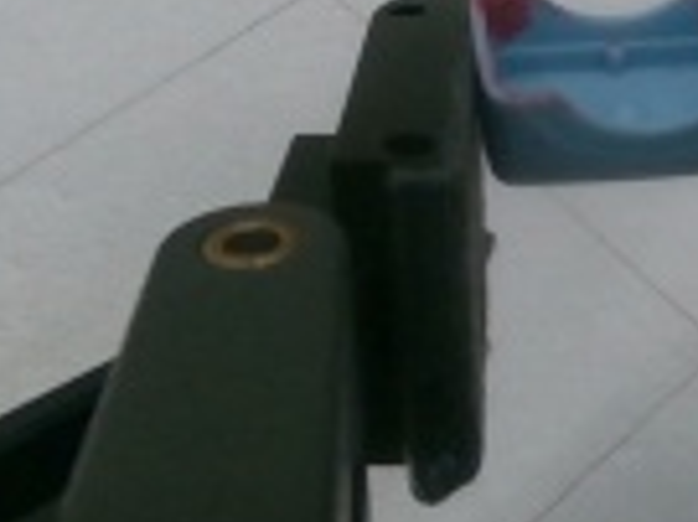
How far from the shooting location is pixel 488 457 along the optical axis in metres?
0.149

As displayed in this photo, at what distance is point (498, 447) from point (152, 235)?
0.200 ft

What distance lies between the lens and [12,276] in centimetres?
17.3

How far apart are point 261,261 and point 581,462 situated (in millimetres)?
82

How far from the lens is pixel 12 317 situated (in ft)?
0.556

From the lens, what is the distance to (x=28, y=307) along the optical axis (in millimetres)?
170

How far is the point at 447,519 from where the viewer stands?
0.146 m

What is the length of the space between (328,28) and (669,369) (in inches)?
3.19

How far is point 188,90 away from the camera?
0.186 metres

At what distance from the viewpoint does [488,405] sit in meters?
0.152

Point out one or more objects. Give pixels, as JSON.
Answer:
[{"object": "blue cap", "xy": [628, 74]}]

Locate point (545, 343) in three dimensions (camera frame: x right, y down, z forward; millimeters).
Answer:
(28, 12, 155)

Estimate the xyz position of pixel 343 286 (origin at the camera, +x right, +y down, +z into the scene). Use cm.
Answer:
(0.0, 0.2, 7.6)

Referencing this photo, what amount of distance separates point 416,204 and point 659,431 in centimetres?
8.0

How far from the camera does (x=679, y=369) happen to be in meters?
0.150
